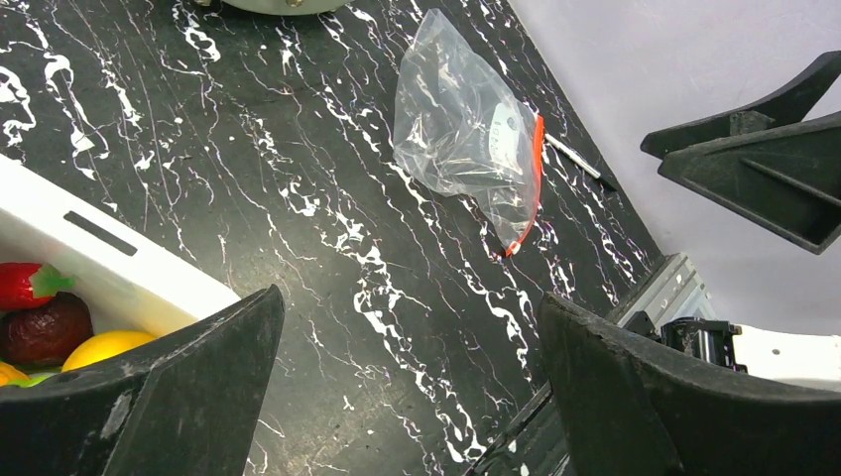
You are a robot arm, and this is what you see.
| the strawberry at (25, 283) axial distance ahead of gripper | 0.061 m |
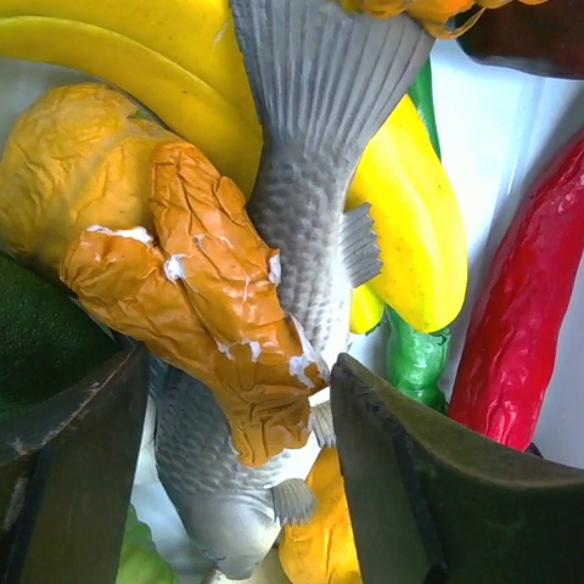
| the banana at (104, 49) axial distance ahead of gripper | 0.041 m |
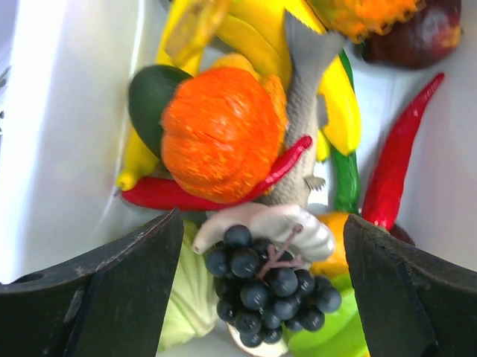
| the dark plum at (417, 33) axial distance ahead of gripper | 0.175 m |
